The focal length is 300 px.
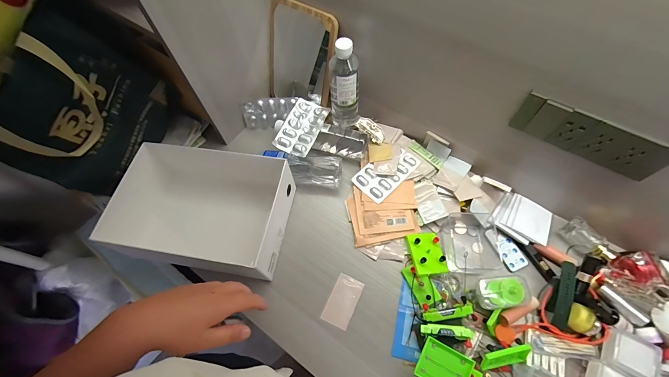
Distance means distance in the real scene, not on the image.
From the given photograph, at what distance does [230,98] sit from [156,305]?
1.540ft

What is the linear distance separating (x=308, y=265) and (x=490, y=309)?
0.323 m

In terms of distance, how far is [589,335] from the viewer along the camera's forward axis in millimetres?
482

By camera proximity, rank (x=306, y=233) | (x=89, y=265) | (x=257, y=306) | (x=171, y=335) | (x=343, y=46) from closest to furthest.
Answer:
(x=171, y=335) → (x=257, y=306) → (x=343, y=46) → (x=306, y=233) → (x=89, y=265)

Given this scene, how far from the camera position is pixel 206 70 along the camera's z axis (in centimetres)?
57.0

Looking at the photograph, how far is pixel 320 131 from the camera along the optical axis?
2.118 feet

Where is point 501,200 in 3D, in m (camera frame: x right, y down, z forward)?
(0.340, 0.023, 0.608)

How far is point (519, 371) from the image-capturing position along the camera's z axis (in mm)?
476

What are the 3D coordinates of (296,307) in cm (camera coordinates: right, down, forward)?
(-6.9, 21.4, 53.9)

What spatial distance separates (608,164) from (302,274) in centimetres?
52.6

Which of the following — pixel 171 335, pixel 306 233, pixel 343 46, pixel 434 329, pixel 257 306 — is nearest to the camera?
pixel 171 335

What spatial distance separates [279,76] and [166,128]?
28.8 cm

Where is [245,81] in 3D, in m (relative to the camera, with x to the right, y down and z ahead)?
(-0.198, -0.237, 0.666)

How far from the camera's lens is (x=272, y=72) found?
2.306 ft

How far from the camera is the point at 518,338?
1.593 ft

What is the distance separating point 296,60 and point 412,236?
1.735ft

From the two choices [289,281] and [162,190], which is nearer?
[289,281]

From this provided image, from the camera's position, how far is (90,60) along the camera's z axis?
1.772ft

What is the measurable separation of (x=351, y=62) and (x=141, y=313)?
50.9cm

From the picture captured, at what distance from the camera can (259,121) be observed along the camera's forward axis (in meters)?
0.719

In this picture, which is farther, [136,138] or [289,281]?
[136,138]

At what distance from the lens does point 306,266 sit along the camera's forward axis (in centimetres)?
57.7

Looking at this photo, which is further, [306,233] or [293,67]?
[293,67]
